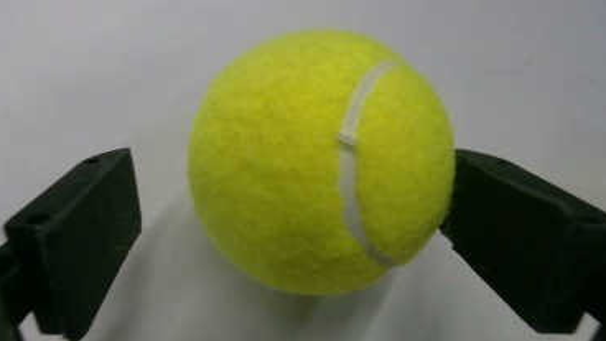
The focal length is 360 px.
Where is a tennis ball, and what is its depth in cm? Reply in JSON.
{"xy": [321, 142], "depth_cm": 6.3}
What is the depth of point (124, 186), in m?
0.086
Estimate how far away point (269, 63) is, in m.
0.073
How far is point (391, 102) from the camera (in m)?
0.062
